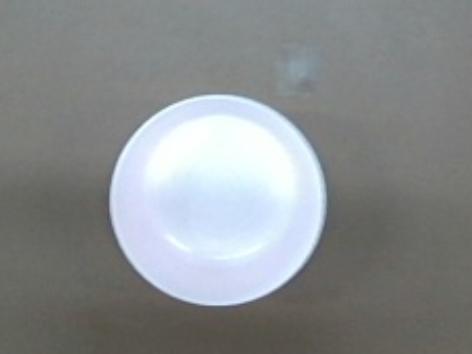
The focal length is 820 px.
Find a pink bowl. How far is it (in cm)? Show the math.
Pixel: (213, 203)
Edge pixels: (110, 201), (325, 201)
Span in pixels = 325 - 110 = 215 px
True span ≈ 12.7 cm
Distance = focal length * true span / span in pixels = 820 * 12.7 / 215 = 48.4 cm
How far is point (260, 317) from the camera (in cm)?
51.3
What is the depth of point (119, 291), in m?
0.509
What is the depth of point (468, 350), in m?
0.517
